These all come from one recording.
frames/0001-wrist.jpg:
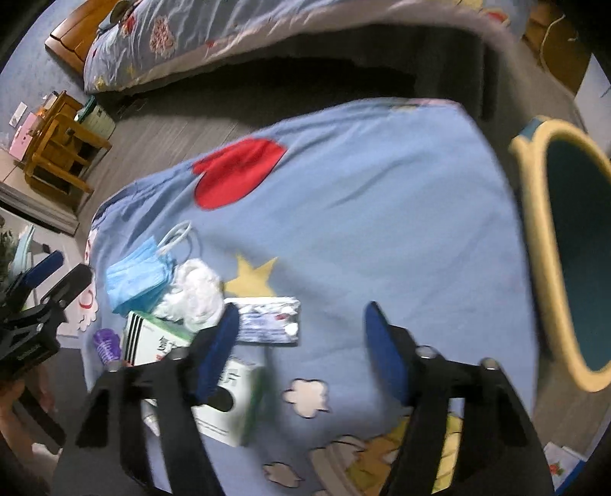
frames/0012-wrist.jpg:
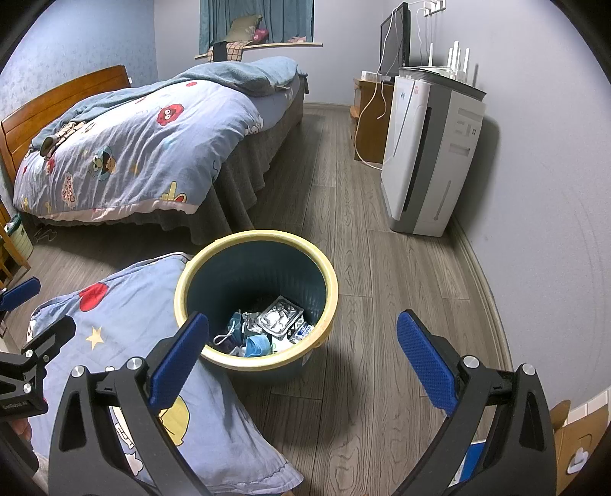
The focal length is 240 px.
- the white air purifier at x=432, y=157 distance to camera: 0.62 m.
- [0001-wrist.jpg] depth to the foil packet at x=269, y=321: 0.15 m.
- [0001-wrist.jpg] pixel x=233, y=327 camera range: 0.11 m.
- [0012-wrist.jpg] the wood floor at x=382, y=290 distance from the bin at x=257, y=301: 0.37 m.
